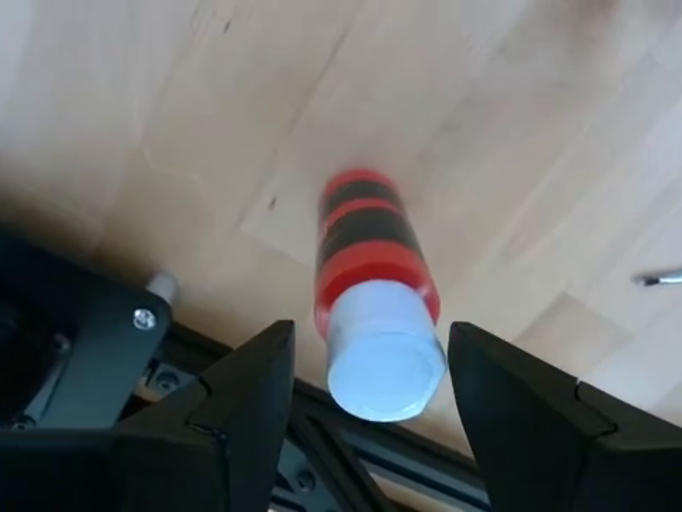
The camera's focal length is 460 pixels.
Weighing the spot at pixel <355, 286> against the spot at pixel <479, 231> for camera distance, the nearer is the spot at pixel <355, 286>.
From the viewpoint of this photo, the red paint bottle located at <370, 249> is 12.0 cm away.
Between the spot at pixel <678, 354> and the red paint bottle located at <370, 249>, the distance is 20.2 cm.
The camera depth at the spot at pixel <263, 434> is 7.6 cm.
The spot at pixel <252, 286> and the spot at pixel <219, 150> differ in depth, and the closer of them is the spot at pixel <219, 150>.
